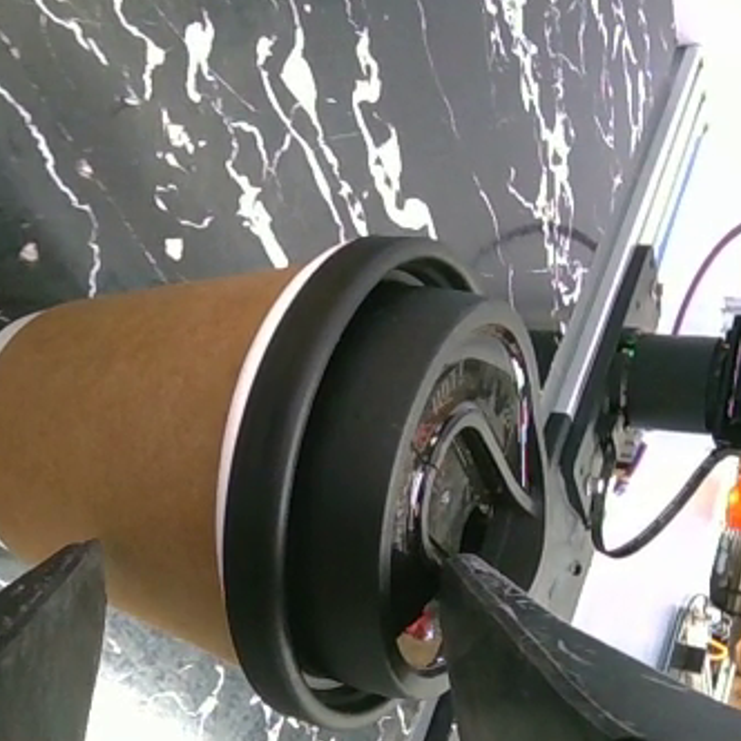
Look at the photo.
Q: Quick sanity check: is the black lid @ (x=385, y=485) closer than 1.7 centimeters to the end effector tips?
1) No
2) Yes
A: 1) No
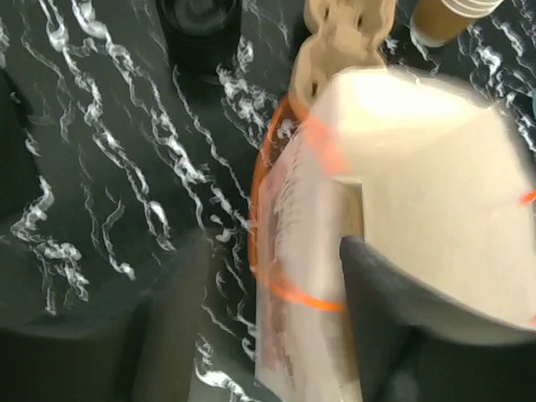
Q: Quick sanity check: is the takeout coffee @ (x=197, y=7) closer than 22 centimeters to the end effector tips?
1) No
2) Yes
A: 1) No
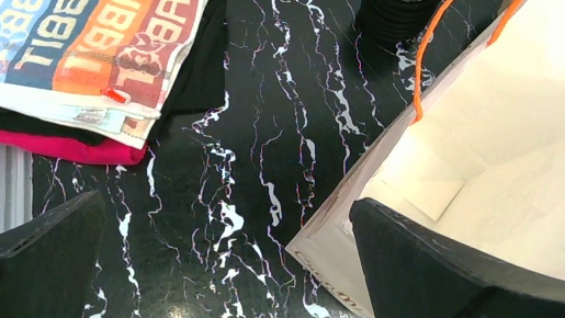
Q: Quick sanity check: is the bag @ (x=497, y=137) closer than 71 centimeters to the end effector tips?
1) No
2) Yes
A: 2) Yes
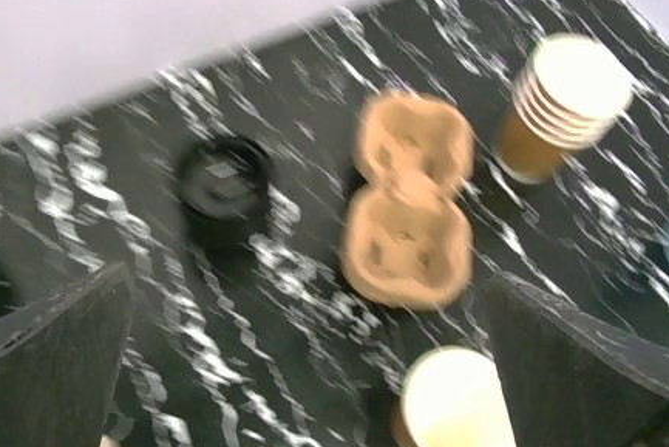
Q: Quick sanity check: is the brown pulp cup carrier @ (x=407, y=200) closer than 28 centimeters to the end effector tips?
1) Yes
2) No
A: 2) No
